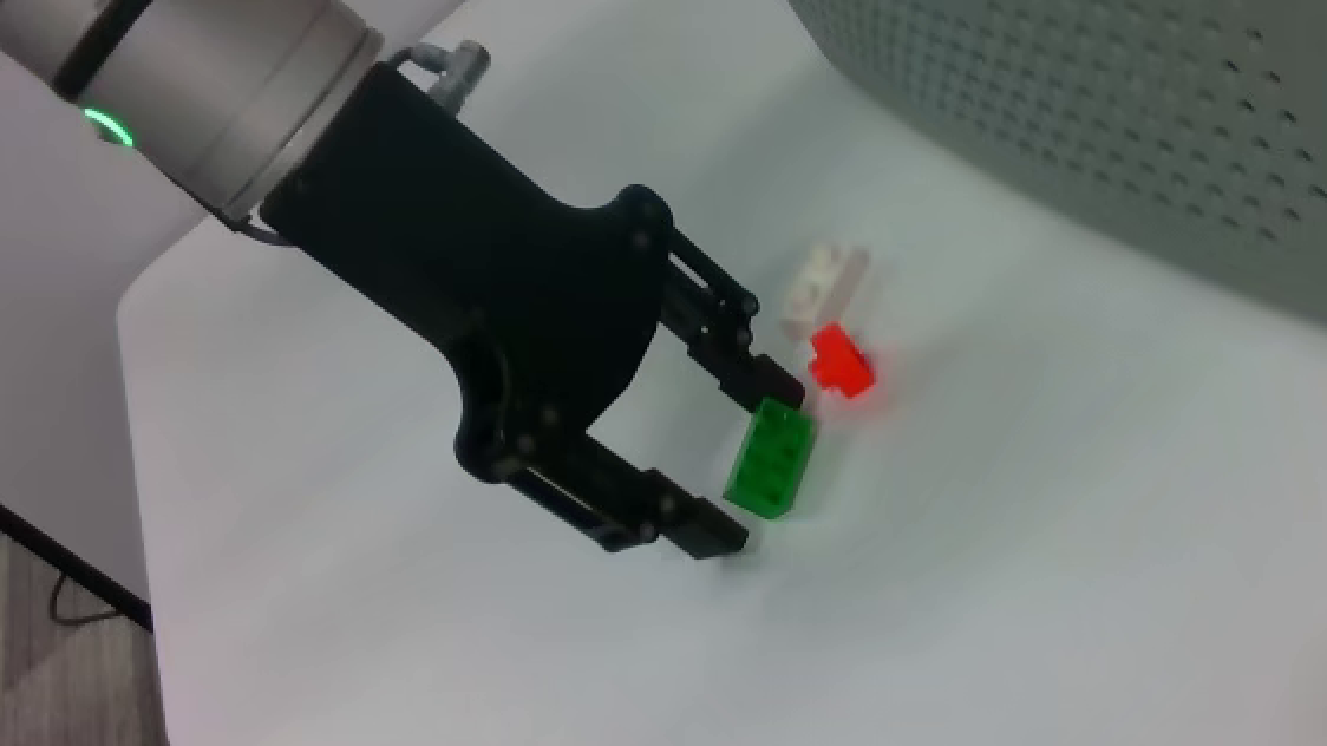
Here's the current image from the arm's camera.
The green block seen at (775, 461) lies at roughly 397 millimetres from the camera.
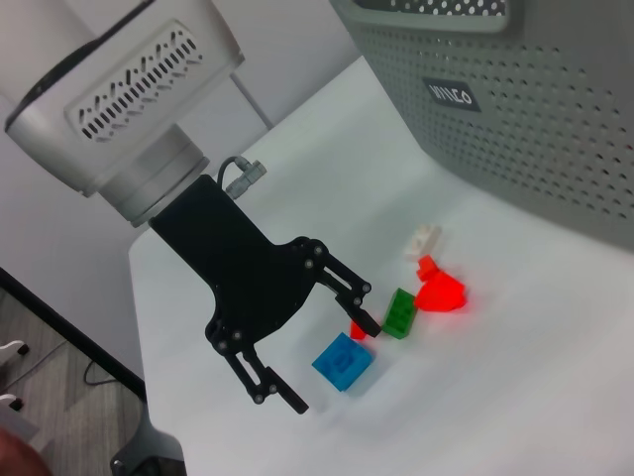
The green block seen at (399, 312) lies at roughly 402 millimetres from the camera.
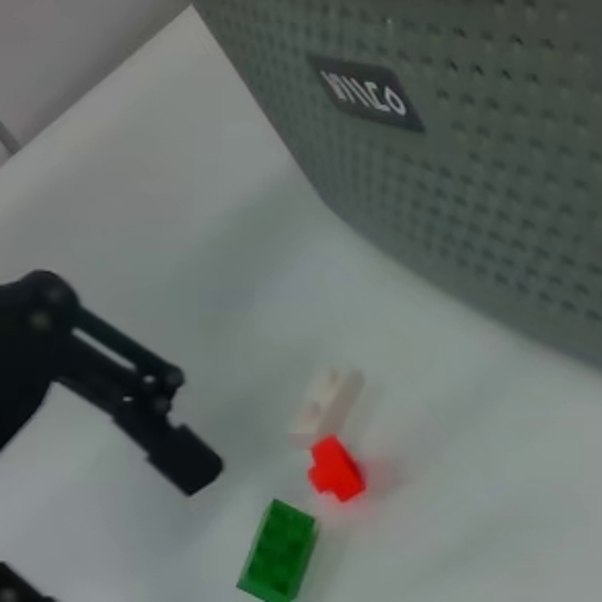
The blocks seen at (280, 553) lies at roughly 397 millimetres from the camera.
